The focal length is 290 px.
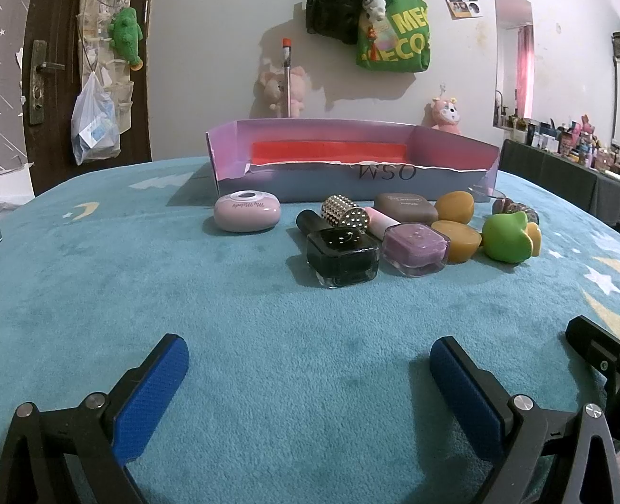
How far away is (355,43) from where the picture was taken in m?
1.020

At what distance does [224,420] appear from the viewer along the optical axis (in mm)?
85

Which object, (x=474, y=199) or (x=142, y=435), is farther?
(x=474, y=199)

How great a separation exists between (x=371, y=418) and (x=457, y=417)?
30 mm

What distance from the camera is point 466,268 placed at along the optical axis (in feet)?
0.569

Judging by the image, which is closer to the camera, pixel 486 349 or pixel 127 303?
pixel 486 349

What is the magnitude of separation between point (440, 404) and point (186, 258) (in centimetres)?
16.4

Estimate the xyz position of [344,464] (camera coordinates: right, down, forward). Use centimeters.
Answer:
(1.1, 6.4, 7.2)

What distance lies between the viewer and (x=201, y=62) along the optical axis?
1.066m

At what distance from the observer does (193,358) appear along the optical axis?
0.108 m

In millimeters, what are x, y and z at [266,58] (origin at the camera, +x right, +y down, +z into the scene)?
(-189, -852, 1085)

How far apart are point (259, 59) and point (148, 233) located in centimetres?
121.2

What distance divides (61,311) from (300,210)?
0.202m

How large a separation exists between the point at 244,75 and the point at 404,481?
54.85 inches

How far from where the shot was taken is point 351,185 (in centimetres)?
26.4

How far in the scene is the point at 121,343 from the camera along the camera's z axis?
10.9cm

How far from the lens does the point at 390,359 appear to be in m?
0.111

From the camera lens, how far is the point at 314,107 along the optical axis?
3.954ft

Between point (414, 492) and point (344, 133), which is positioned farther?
point (344, 133)

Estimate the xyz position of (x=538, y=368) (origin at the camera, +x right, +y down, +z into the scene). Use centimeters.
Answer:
(10.4, 5.2, 9.6)

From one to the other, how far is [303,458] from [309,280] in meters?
0.099

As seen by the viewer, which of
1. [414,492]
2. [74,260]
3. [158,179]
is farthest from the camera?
[158,179]

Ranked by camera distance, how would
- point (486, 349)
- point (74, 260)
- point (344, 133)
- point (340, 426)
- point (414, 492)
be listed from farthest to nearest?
point (344, 133), point (74, 260), point (486, 349), point (340, 426), point (414, 492)
